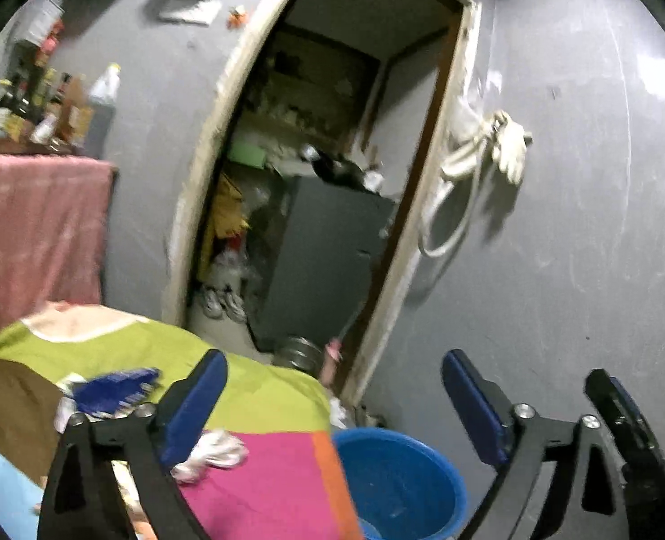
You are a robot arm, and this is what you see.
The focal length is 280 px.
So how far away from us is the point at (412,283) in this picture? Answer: I'd estimate 0.957 m.
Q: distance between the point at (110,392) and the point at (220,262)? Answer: roughly 1.448 m
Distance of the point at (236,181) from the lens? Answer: About 1.713 m from the camera.
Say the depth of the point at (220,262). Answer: The depth is 1.563 m.
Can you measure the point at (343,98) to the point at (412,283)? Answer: Estimated: 1.646 m.
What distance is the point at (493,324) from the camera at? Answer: I'd estimate 0.673 m.
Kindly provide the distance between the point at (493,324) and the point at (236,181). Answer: Looks like 1.691 m.
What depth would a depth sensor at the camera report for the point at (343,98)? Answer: About 1.835 m.
